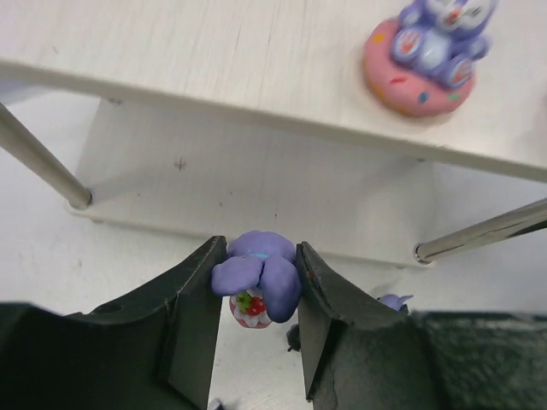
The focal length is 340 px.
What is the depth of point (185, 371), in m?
0.08
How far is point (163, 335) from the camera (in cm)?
6.7
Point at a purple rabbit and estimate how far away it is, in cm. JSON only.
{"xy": [439, 42], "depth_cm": 16.4}
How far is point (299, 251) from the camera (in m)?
0.13
